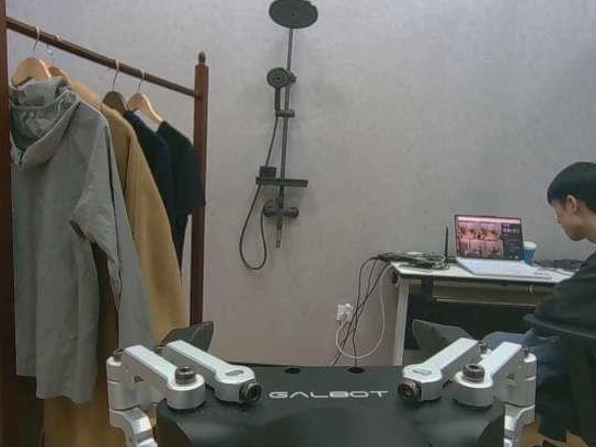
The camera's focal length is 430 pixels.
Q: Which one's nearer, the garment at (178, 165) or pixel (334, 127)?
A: The garment at (178, 165), I think.
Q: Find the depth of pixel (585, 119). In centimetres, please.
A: That's 236 cm.
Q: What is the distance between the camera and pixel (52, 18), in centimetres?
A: Roughly 236 cm from the viewpoint.
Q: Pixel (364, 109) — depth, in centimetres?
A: Approximately 237 cm.
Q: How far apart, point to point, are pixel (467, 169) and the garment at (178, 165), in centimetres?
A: Estimated: 177 cm.
